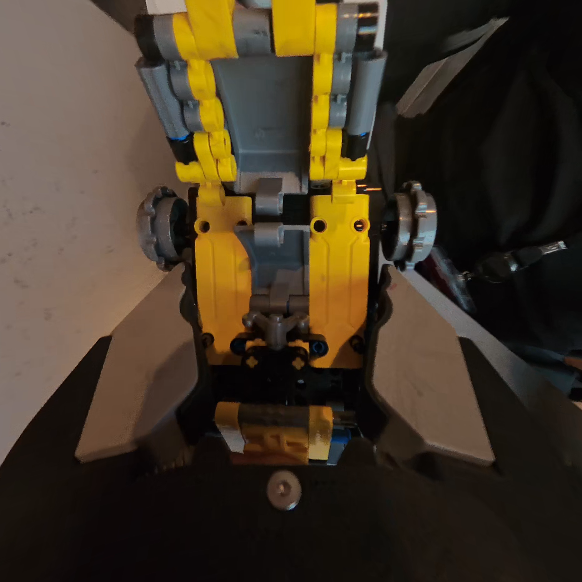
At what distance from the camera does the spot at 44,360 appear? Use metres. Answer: Roughly 0.15 m
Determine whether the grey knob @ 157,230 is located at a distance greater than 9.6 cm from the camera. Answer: Yes
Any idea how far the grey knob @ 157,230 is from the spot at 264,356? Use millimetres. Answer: Roughly 69 mm
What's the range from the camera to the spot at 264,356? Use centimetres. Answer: Roughly 11 cm
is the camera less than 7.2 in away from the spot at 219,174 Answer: Yes
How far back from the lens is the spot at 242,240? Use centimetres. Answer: Roughly 11 cm
